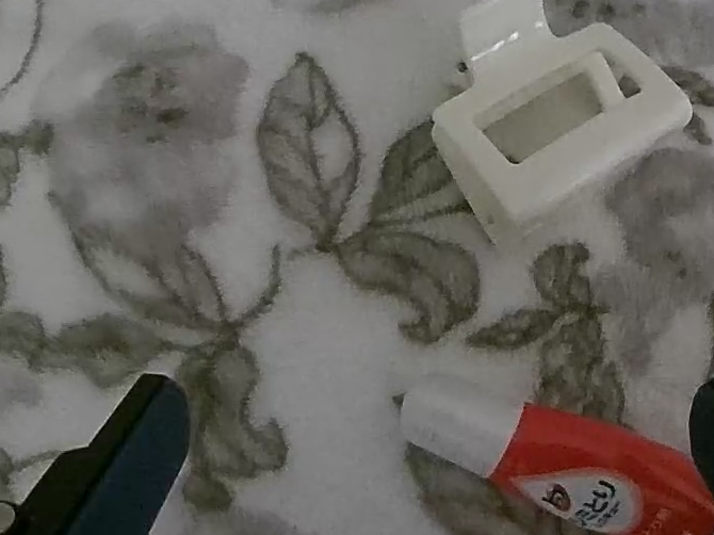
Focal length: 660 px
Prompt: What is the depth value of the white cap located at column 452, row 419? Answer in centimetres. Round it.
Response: 13 centimeters

